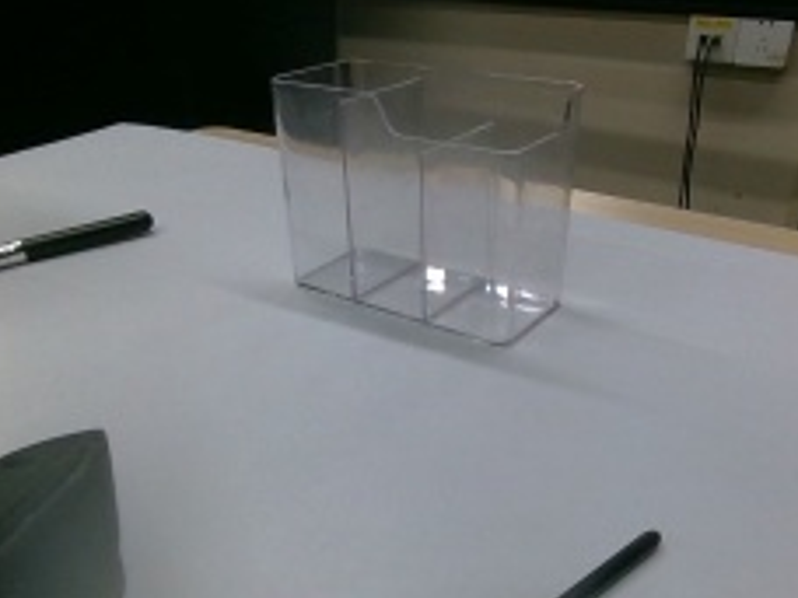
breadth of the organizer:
13.2 cm
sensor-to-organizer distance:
30.4 cm
